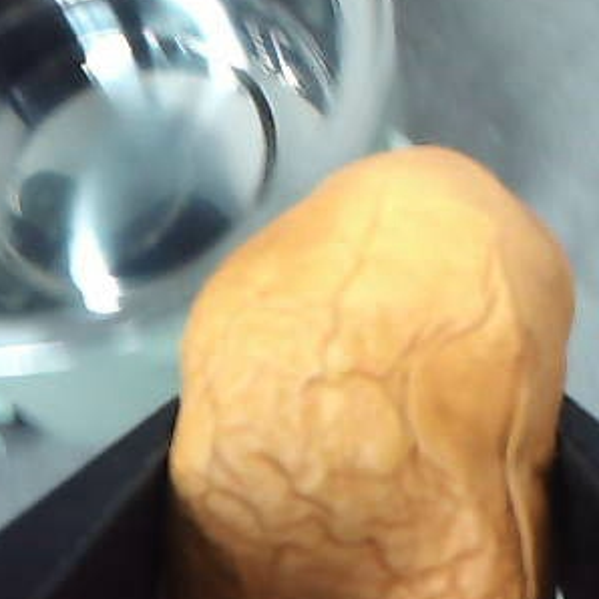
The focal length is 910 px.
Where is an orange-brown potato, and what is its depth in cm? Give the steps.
Location: (376, 342)
Endpoints: (180, 412), (555, 435)
Span in the image = sqrt((555 - 180)^2 + (435 - 412)^2) = 376 px
True span: about 4.4 cm
Depth = focal length * true span / span in the image = 910 * 4.4 / 376 = 10.6 cm
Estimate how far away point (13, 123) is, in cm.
41.6
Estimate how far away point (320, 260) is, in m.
0.104
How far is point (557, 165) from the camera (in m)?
0.438
